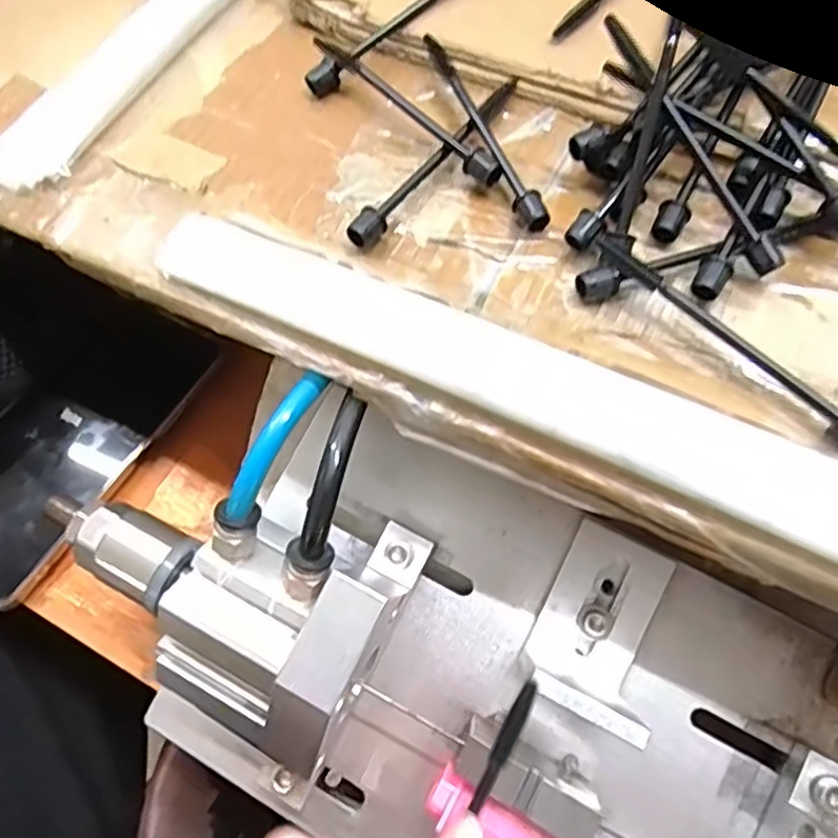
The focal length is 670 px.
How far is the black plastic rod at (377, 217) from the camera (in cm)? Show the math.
Edge pixels: (512, 77), (354, 245)
Actual size ~ 8.6 cm
Size in the image = sqrt((512 - 354)**2 + (245 - 77)**2) = 231 px
Distance = focal length * actual size / size in the image = 670 * 8.6 / 231 = 24.9 cm
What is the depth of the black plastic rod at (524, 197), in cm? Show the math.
Edge pixels: (432, 37), (538, 232)
Actual size ~ 8.4 cm
Size in the image = sqrt((538 - 432)**2 + (232 - 37)**2) = 222 px
Distance = focal length * actual size / size in the image = 670 * 8.4 / 222 = 25.4 cm
